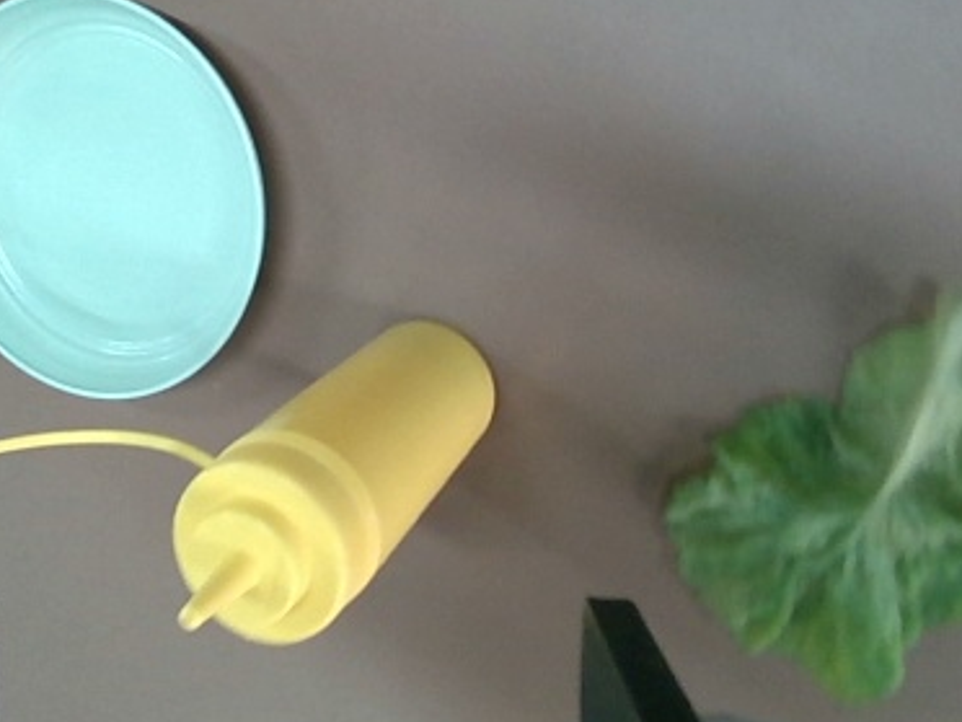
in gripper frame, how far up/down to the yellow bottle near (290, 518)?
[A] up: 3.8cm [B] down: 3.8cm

[B] down: 3.8cm

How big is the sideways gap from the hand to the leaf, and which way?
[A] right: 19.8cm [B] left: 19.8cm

[A] right: 19.8cm

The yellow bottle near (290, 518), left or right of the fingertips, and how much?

Left: 1.0cm.

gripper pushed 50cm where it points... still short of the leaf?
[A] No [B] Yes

[A] No

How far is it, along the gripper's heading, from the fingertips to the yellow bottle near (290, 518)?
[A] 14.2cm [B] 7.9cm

[A] 14.2cm

